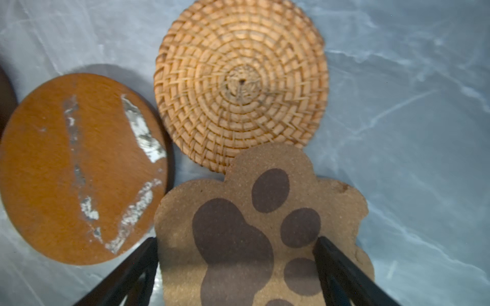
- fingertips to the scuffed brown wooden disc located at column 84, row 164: 10.2 cm
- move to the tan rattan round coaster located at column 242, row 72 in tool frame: right: 0.4 cm, up: 7.9 cm, forward: 5.3 cm
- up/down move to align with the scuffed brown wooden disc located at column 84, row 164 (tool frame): up: 3.3 cm
